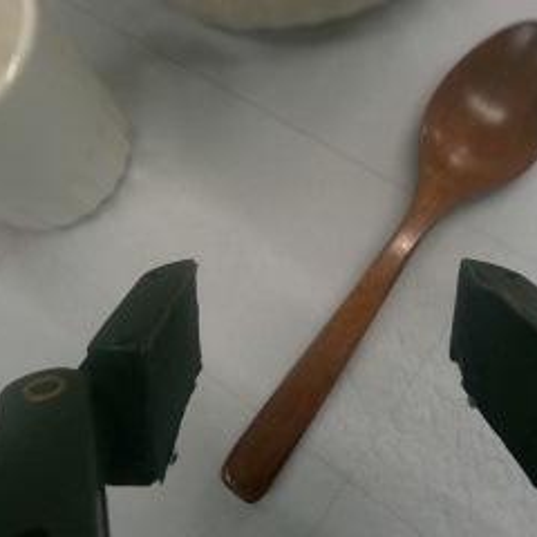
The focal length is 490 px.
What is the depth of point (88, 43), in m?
0.206
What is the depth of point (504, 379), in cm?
8.3
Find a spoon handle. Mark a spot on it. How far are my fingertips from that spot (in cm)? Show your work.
Where the fingertips would meet: at (321, 296), depth: about 11.2 cm
Spoon handle: at (269, 441), depth: about 15.1 cm
Forward = object depth - fingertip depth = 15.1 - 11.2 = 3.9 cm
Right of the fingertips: about -1.3 cm
Down from the fingertips: about 4.8 cm
Distance = sqrt(forward^2 + right^2 + down^2) = sqrt(3.9^2 + (-1.3)^2 + 4.8^2) = 6.3 cm
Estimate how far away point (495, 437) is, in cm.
15.0
